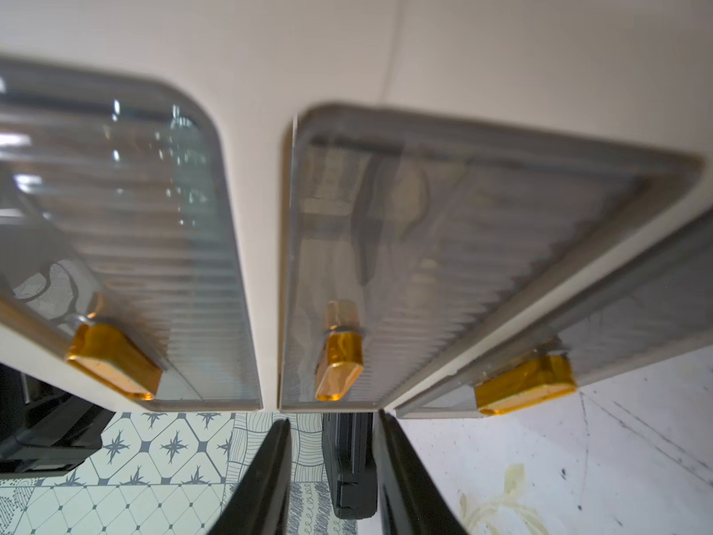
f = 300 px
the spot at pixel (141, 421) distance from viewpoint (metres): 0.59
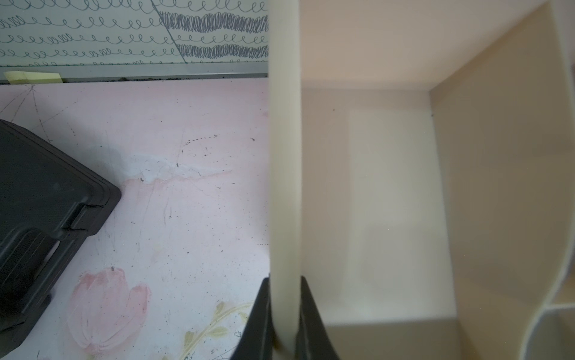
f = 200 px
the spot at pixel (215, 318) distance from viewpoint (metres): 0.30
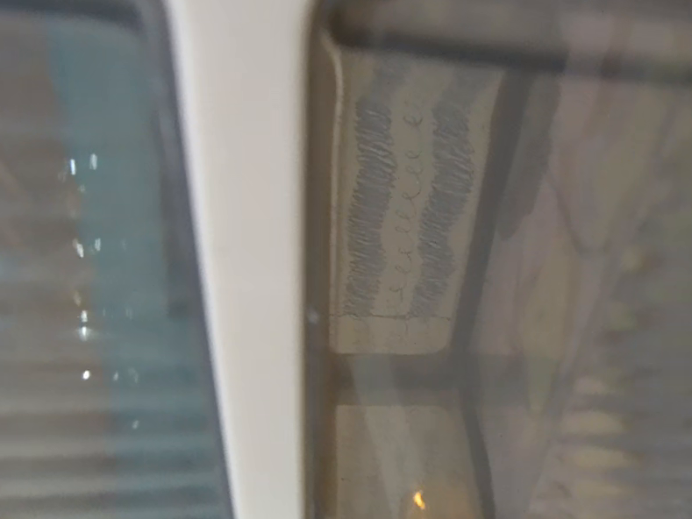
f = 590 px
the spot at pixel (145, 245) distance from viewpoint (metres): 0.06
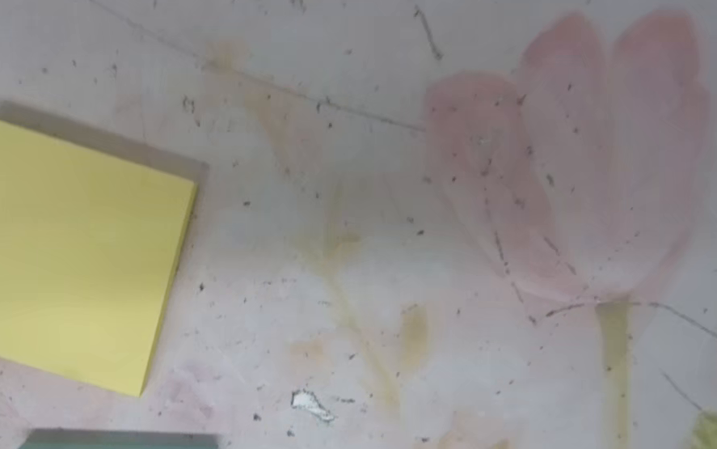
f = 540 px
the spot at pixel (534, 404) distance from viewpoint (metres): 0.22
